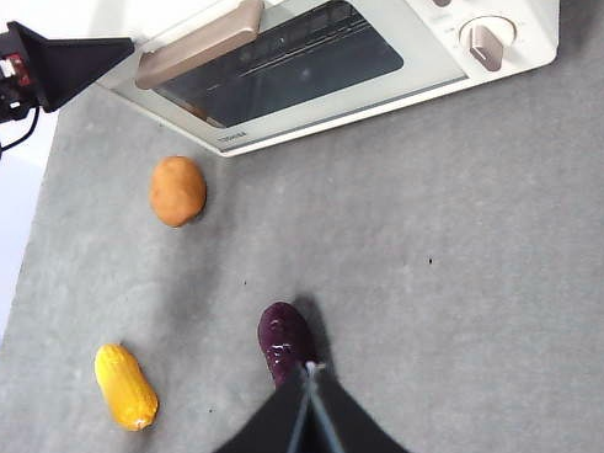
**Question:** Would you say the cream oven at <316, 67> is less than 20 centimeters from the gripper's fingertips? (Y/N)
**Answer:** N.

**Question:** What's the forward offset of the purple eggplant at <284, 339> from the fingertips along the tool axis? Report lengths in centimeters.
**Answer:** 31.7 centimeters.

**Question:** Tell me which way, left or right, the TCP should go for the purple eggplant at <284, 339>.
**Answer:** Left.

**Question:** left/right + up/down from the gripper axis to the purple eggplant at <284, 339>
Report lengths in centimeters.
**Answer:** Left by 2.6 centimeters, then down by 15.8 centimeters.

